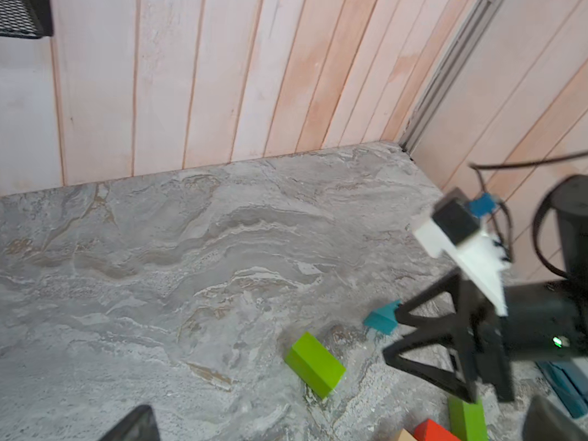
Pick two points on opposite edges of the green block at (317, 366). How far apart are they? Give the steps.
Actual span ≈ 5.8 cm
Edges: (294, 343), (335, 385)
Span in the image = √((335 − 294)² + (385 − 343)²) = 59 px
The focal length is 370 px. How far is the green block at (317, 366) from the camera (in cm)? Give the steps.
Depth = focal length × actual span ÷ span in the image = 370 × 5.8 ÷ 59 = 36.4 cm
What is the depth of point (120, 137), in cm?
45.5
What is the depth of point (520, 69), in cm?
72.4
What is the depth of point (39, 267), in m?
0.370
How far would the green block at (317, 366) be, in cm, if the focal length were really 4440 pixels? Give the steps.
Depth = focal length × actual span ÷ span in the image = 4440 × 5.8 ÷ 59 = 436.5 cm
